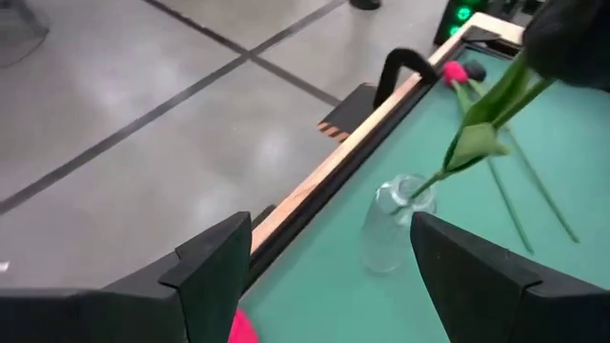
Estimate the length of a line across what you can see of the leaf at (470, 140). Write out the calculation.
True size ≈ 1.6 cm
Opposite edges: (466, 126), (476, 157)
Size in pixels = sqrt((476 - 466)^2 + (157 - 126)^2) = 33 px
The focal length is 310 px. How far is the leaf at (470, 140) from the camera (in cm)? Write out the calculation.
Distance = focal length * true size / size in pixels = 310 * 1.6 / 33 = 15.0 cm
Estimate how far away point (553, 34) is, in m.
0.088
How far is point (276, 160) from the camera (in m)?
1.578
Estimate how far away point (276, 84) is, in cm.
193.0
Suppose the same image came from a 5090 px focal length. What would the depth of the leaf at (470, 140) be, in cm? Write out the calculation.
Distance = focal length * true size / size in pixels = 5090 * 1.6 / 33 = 246.8 cm
